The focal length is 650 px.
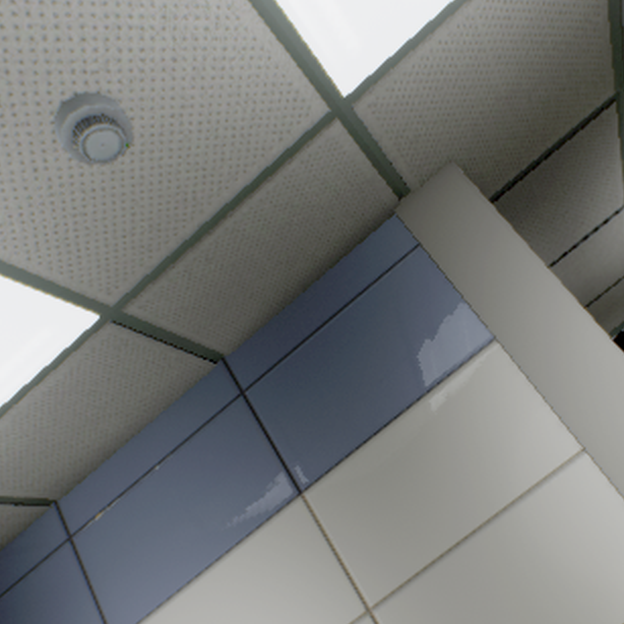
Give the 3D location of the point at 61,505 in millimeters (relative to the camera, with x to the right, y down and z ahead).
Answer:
(-1063, 858, 2969)

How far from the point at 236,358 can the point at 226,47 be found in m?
1.30

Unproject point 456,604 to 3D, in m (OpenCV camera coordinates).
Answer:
(0.48, 0.98, 2.02)

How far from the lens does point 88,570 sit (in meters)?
2.79

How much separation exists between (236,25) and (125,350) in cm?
120

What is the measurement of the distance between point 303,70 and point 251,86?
0.17 m

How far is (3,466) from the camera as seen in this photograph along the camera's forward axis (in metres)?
2.62

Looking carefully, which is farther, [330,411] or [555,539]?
[330,411]

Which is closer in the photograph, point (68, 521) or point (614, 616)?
point (614, 616)

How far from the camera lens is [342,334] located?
101 inches

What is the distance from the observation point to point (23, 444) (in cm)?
258

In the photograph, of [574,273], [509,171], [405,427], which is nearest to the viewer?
[405,427]

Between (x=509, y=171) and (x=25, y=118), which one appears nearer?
(x=25, y=118)

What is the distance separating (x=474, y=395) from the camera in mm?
2223

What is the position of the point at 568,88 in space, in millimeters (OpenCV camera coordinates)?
(1023, -875, 2558)

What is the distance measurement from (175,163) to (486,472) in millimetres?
1362

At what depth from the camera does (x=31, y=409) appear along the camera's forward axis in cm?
246

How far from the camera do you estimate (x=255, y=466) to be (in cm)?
256

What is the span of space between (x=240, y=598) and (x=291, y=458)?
56cm

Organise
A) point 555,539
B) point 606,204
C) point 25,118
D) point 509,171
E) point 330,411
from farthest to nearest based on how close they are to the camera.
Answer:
point 606,204, point 509,171, point 330,411, point 555,539, point 25,118

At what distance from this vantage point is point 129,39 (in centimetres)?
168

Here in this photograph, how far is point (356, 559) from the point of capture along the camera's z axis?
7.35 feet

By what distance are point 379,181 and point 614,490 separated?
4.47 ft
